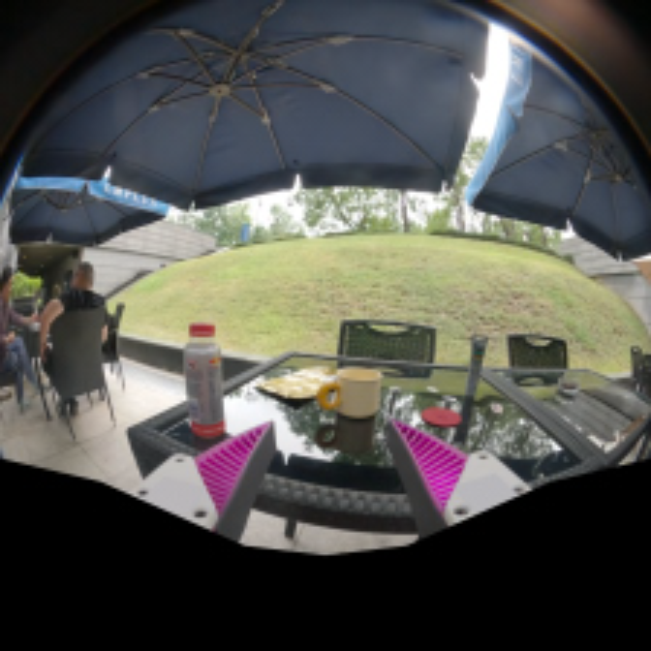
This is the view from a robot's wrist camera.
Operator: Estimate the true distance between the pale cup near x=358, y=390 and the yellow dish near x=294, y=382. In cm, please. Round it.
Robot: 24
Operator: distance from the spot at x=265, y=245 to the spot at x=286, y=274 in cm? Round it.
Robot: 161
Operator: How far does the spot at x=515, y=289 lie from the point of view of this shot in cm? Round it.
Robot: 368
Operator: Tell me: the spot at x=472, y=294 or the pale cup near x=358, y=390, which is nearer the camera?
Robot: pale cup near x=358, y=390
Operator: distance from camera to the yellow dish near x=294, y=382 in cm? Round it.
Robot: 65
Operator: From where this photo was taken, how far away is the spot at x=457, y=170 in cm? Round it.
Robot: 126
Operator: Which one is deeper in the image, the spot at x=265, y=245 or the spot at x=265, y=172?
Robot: spot at x=265, y=245
